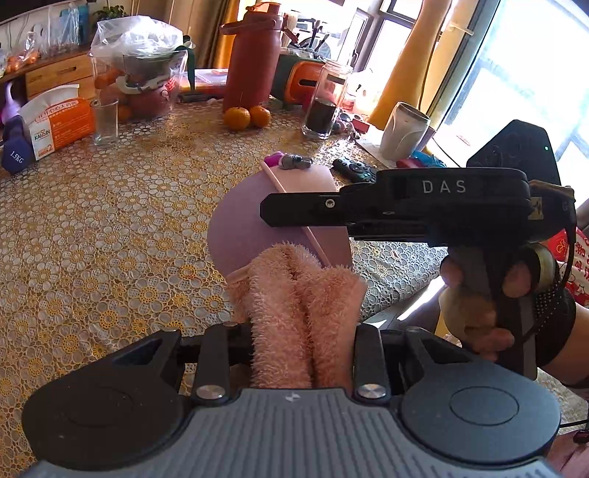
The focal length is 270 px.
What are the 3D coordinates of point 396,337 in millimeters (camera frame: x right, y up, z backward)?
(38, -34, -92)

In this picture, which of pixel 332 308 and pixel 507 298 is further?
pixel 507 298

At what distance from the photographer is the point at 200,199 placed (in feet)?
1.152

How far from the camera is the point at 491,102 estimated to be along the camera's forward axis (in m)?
1.769

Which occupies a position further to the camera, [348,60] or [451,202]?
[348,60]

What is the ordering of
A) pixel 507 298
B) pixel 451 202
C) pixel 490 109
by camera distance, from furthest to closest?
1. pixel 490 109
2. pixel 507 298
3. pixel 451 202

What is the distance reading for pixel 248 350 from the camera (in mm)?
91

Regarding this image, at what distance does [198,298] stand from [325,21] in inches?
96.63

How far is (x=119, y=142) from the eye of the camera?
0.394 metres

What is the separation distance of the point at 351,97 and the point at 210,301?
112.86 inches

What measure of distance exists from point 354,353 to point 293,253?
6.5 cm

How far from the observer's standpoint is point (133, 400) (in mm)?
51

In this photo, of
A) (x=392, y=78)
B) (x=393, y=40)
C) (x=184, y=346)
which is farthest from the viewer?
(x=393, y=40)

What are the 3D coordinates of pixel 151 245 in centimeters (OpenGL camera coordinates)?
(-15.6, -0.1, -28.1)

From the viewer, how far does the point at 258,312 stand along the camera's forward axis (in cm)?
10.4

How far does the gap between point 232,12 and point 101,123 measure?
1.337 m

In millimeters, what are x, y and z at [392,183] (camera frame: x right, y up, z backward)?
(46, 28, -117)

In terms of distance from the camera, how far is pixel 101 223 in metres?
0.278

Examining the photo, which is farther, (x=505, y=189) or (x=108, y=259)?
(x=108, y=259)

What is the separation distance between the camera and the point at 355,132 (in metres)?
0.657

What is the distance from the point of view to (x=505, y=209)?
10.1 centimetres

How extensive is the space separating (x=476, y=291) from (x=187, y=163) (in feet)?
1.339

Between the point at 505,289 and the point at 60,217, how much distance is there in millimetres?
450
